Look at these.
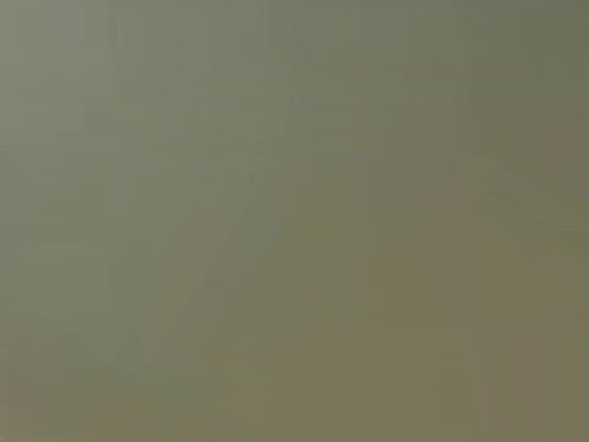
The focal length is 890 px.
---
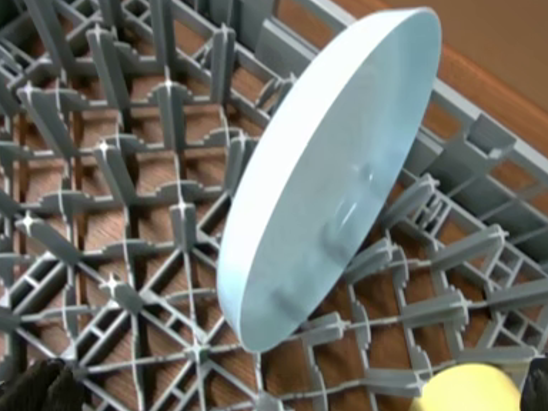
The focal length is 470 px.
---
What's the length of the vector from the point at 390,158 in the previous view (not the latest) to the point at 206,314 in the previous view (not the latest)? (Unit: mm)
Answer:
approx. 223mm
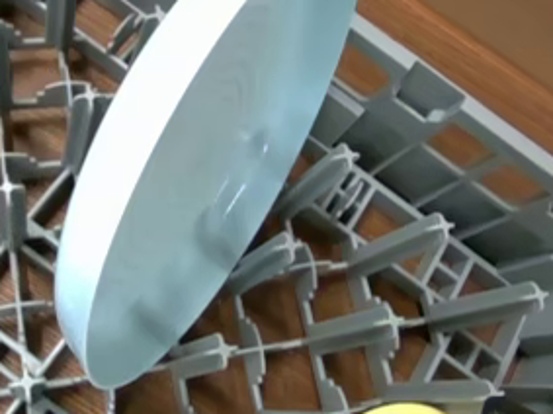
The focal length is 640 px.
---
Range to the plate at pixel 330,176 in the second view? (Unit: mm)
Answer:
approx. 277mm
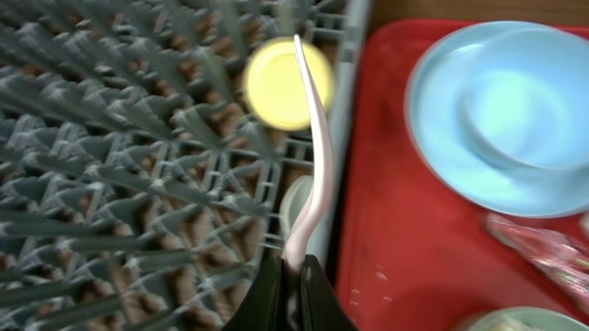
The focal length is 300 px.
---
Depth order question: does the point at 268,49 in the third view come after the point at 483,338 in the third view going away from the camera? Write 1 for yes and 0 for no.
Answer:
0
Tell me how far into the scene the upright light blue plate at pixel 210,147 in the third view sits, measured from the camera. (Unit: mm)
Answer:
approx. 276mm
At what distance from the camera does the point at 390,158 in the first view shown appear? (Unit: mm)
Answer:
approx. 699mm
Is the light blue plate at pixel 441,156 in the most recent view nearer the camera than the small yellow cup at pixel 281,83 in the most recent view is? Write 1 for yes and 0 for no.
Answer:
0
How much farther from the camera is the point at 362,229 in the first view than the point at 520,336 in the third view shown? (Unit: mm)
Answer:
340mm
